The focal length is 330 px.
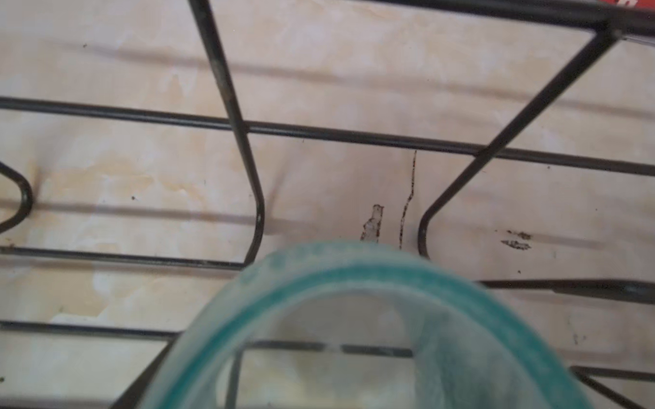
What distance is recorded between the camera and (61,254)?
0.15 meters

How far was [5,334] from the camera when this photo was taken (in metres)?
0.14

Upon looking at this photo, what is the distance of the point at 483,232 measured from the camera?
6.69 inches

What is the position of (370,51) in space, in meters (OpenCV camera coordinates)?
(0.026, -0.086, 0.188)

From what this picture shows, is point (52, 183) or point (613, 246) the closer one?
point (52, 183)

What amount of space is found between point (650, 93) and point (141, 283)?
0.31m

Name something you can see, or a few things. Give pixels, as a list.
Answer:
- pale teal cup (353,270)

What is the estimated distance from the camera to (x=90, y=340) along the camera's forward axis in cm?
14.3

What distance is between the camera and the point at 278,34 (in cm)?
18.5

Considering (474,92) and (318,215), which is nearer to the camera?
(318,215)

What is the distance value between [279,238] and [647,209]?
7.86 inches

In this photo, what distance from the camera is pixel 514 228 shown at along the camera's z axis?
172 mm

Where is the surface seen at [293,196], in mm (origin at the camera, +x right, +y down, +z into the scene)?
(-17, -4, 165)

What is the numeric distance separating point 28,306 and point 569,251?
0.838ft

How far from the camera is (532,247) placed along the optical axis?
17.1 cm

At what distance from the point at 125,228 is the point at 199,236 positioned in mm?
35

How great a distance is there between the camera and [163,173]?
0.16 meters

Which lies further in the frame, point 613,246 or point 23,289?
point 613,246
